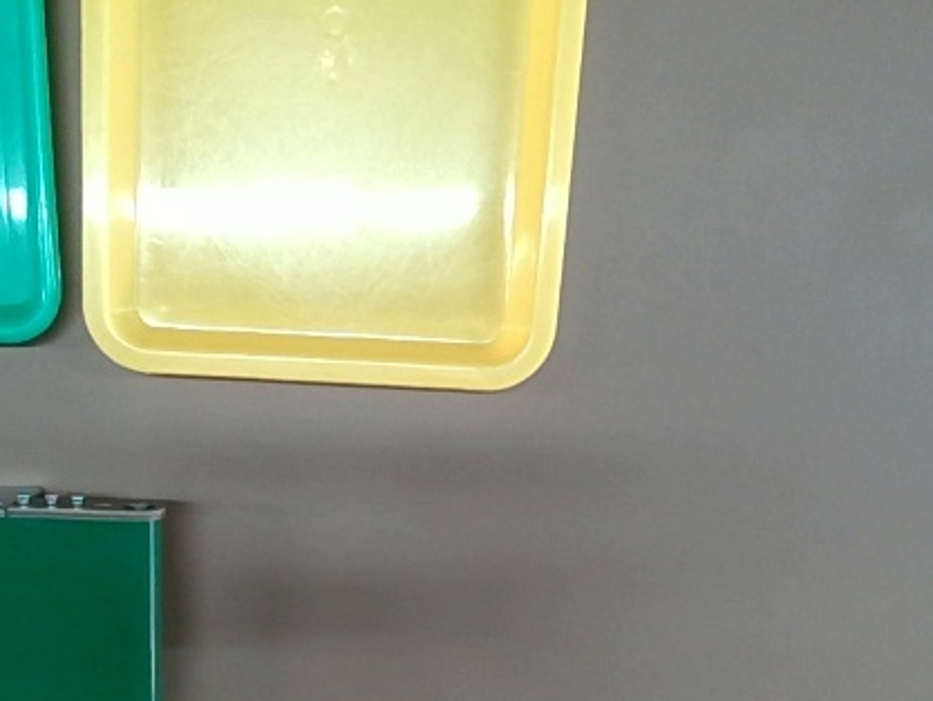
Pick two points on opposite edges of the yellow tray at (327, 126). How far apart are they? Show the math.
Actual size ≈ 26.3 cm
Opposite edges: (83, 165), (569, 165)
Size in the image = 569 - 83 = 486 px
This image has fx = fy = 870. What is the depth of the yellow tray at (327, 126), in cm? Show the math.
Distance = focal length × actual size / size in the image = 870 × 26.3 / 486 = 47.1 cm
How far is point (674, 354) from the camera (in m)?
0.52
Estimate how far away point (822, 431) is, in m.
0.53
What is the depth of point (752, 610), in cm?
55.0
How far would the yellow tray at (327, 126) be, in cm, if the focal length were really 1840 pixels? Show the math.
Distance = focal length × actual size / size in the image = 1840 × 26.3 / 486 = 99.6 cm
